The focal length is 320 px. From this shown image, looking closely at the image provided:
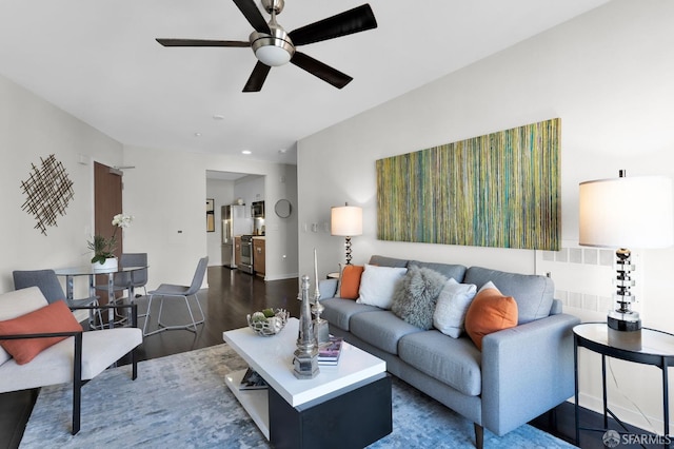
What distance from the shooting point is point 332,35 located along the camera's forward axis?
1.77m

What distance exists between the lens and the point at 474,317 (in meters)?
1.99

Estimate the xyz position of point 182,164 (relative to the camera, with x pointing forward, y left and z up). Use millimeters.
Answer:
(5957, 2899, 1118)

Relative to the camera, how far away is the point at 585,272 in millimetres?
2154

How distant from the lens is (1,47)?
2.44m

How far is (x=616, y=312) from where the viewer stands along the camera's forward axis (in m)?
1.78

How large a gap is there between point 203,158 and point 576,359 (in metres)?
6.27

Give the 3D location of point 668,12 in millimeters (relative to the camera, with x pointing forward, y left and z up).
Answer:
(1816, -1898, 1216)

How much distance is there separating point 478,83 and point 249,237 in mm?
6452

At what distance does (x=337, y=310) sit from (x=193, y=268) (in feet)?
13.8

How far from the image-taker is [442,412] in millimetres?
2066

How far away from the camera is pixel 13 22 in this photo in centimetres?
213

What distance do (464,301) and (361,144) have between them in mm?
2478

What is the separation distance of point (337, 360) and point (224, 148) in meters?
4.94

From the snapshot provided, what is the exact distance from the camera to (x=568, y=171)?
222 cm

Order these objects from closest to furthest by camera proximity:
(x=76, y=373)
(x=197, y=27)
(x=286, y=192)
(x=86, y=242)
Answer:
(x=76, y=373)
(x=197, y=27)
(x=86, y=242)
(x=286, y=192)

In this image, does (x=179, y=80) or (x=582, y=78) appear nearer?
(x=582, y=78)

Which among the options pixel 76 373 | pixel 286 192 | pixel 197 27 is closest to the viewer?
pixel 76 373

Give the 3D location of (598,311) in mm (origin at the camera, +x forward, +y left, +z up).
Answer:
(2090, -1725, -573)

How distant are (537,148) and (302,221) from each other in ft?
11.9

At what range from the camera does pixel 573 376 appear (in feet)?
6.65

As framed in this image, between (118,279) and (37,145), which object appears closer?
(37,145)

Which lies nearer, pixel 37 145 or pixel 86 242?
pixel 37 145
